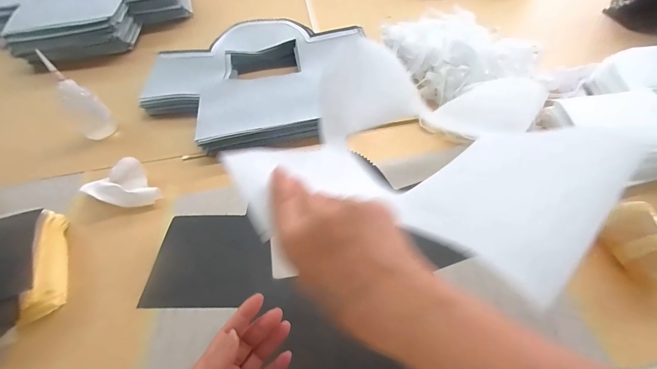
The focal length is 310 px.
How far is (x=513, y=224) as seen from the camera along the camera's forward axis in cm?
29.9

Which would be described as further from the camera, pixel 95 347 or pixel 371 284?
pixel 95 347

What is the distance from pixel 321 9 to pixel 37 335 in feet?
3.189

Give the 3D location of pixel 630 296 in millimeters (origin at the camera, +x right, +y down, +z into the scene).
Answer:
(375, 139, 389)

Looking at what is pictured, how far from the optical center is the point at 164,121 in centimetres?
68.7

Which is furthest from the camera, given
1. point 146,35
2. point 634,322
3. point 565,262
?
point 146,35

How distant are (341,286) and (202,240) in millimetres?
372

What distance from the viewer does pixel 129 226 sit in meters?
0.495

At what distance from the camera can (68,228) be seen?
50.5 centimetres

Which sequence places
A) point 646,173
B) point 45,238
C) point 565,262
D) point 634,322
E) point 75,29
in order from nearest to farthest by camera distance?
point 565,262, point 634,322, point 45,238, point 646,173, point 75,29

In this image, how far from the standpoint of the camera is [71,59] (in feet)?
2.542

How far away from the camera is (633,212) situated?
15.76 inches

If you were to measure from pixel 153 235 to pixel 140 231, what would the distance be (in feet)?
0.075

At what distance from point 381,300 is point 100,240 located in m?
0.481

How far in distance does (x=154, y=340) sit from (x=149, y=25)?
0.860 metres

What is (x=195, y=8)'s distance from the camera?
0.941m

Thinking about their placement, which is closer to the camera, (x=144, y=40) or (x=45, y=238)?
(x=45, y=238)

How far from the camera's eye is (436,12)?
810 mm

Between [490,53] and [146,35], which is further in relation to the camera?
[146,35]

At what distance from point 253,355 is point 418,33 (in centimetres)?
69.7

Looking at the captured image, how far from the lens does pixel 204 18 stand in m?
0.952

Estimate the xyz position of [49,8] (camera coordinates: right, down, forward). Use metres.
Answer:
(-0.739, -0.465, 0.830)

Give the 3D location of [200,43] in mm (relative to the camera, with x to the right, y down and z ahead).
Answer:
(-385, -424, 944)
